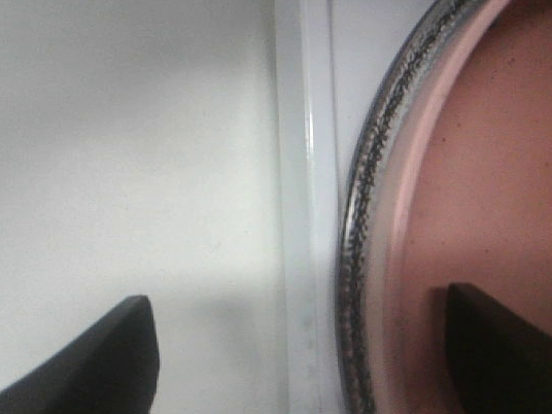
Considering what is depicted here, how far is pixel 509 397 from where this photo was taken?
9.2cm

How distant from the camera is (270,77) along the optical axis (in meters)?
0.18

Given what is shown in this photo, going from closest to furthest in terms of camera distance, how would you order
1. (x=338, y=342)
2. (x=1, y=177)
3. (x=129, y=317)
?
(x=129, y=317) → (x=338, y=342) → (x=1, y=177)

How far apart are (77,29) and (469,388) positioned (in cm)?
15.3

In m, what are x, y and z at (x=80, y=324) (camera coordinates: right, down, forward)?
(-0.060, 0.036, 0.164)

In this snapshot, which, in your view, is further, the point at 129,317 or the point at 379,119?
the point at 379,119

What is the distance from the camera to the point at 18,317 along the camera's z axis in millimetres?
159

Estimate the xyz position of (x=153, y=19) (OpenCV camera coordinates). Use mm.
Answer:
(-41, -63, 174)

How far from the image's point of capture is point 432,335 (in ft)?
0.43

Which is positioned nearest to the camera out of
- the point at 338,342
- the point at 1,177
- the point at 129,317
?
the point at 129,317

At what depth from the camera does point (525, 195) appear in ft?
0.46

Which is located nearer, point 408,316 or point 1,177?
point 408,316

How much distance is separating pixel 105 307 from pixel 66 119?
2.38 inches

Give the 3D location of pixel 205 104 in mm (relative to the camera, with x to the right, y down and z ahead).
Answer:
(-24, -35, 177)

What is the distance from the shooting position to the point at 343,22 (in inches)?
5.63

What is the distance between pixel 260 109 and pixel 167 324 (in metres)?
0.08

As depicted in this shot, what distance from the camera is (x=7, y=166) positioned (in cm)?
16.1

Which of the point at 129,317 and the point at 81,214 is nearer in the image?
the point at 129,317

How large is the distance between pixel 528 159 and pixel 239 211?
9.1 cm

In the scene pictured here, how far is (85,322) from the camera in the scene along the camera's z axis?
164mm

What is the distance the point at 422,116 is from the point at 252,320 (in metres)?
0.10

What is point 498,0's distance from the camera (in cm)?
11.0

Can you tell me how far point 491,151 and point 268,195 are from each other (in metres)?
0.07
